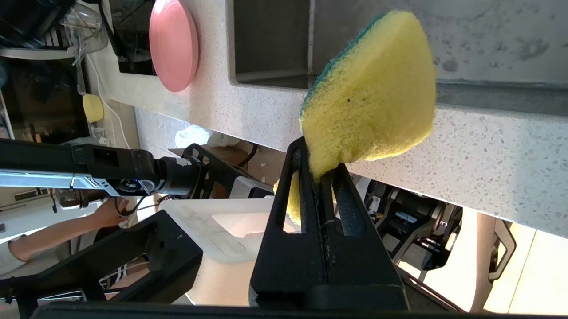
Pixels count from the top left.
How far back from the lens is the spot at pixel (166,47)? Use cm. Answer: The spot at pixel (166,47) sits about 64.9 centimeters away.
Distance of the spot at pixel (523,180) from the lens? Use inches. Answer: 10.3 inches or so.
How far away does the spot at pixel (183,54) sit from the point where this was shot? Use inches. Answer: Its depth is about 23.9 inches.
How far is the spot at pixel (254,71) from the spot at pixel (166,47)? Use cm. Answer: About 23.1 centimeters.
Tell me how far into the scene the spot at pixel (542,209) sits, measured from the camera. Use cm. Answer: The spot at pixel (542,209) sits about 25.7 centimeters away.
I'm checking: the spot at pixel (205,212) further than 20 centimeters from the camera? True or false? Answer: True
